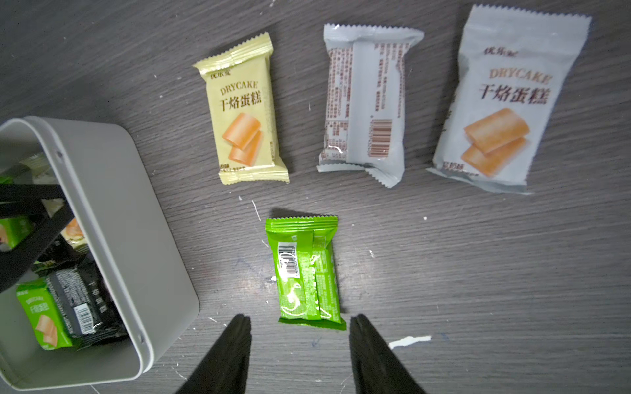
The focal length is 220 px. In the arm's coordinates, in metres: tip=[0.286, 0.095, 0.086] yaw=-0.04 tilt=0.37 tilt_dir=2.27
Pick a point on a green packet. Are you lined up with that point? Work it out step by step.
Green packet: at (299, 237)
Where the gripper would land: (332, 255)
Offset right in the image ≈ -0.025 m
Offset up in the image ≈ 0.010 m
Image right, in the arm's axes = (cos(yaw), sin(yaw)) = (cos(-0.04), sin(-0.04)) = (0.999, -0.040)
Image up, in the arm's axes = (-sin(yaw), cos(yaw)) = (0.040, 0.999)
Move = offset right × image right + offset up × image up = -0.025 × (0.999, -0.040) + 0.010 × (0.040, 0.999) = (-0.025, 0.011) m
Goal = tip + move = (0.286, 0.095) + (-0.025, 0.011) = (0.261, 0.106) m
Length of the move = √((-0.025)² + 0.011²) = 0.027 m
Lined up (within 0.02 m)? 0.027 ≥ 0.02, so no
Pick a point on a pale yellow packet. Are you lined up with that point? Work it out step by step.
Pale yellow packet: at (235, 73)
Where the gripper would land: (332, 255)
Offset right in the image ≈ -0.067 m
Offset up in the image ≈ 0.115 m
Image right, in the arm's axes = (cos(yaw), sin(yaw)) = (cos(-0.04), sin(-0.04)) = (0.999, -0.040)
Image up, in the arm's axes = (-sin(yaw), cos(yaw)) = (0.040, 0.999)
Move = offset right × image right + offset up × image up = -0.067 × (0.999, -0.040) + 0.115 × (0.040, 0.999) = (-0.062, 0.118) m
Goal = tip + move = (0.286, 0.095) + (-0.062, 0.118) = (0.224, 0.213) m
Length of the move = √((-0.062)² + 0.118²) = 0.133 m
Lined up (within 0.02 m)? 0.133 ≥ 0.02, so no
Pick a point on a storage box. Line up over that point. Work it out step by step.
Storage box: at (90, 151)
Where the gripper would land: (332, 255)
Offset right in the image ≈ -0.170 m
Offset up in the image ≈ 0.067 m
Image right, in the arm's axes = (cos(yaw), sin(yaw)) = (cos(-0.04), sin(-0.04)) = (0.999, -0.040)
Image up, in the arm's axes = (-sin(yaw), cos(yaw)) = (0.040, 0.999)
Move = offset right × image right + offset up × image up = -0.170 × (0.999, -0.040) + 0.067 × (0.040, 0.999) = (-0.167, 0.074) m
Goal = tip + move = (0.286, 0.095) + (-0.167, 0.074) = (0.119, 0.169) m
Length of the move = √((-0.167)² + 0.074²) = 0.183 m
Lined up already (within 0.02 m)? 0.183 ≥ 0.02, so no
